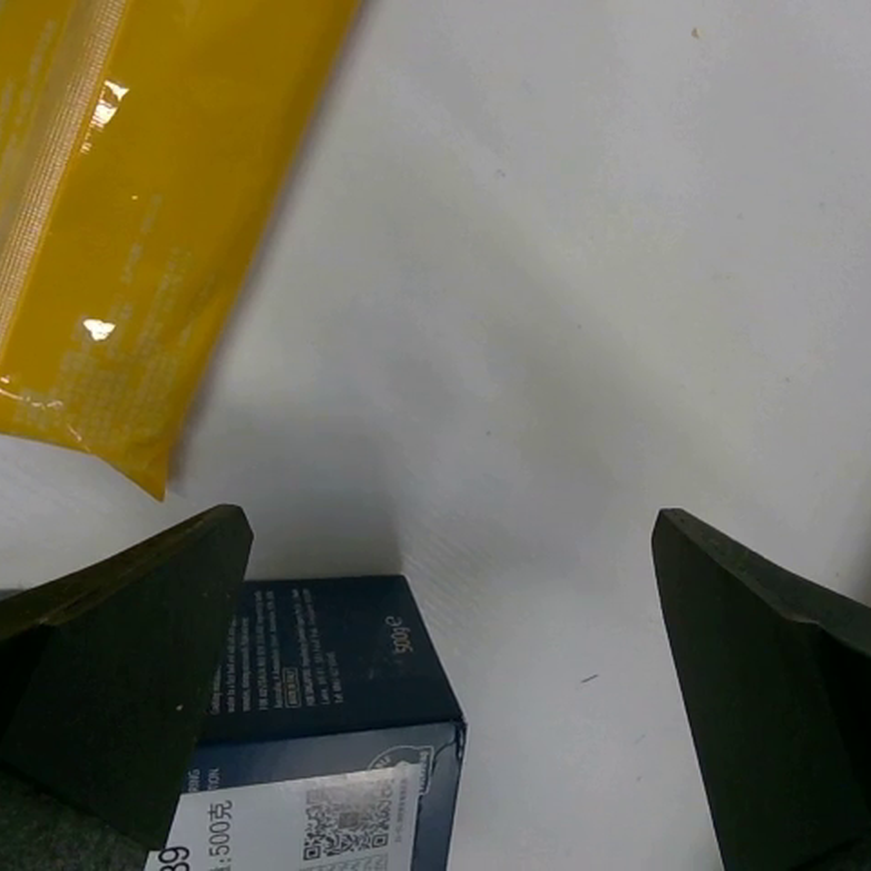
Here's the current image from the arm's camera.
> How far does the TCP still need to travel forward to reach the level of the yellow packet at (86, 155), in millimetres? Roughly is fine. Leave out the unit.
70
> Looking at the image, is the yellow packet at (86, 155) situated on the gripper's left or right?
left
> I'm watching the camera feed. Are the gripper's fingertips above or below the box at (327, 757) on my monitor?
above
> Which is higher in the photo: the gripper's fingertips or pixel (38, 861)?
the gripper's fingertips
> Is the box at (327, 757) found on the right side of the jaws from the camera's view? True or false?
false
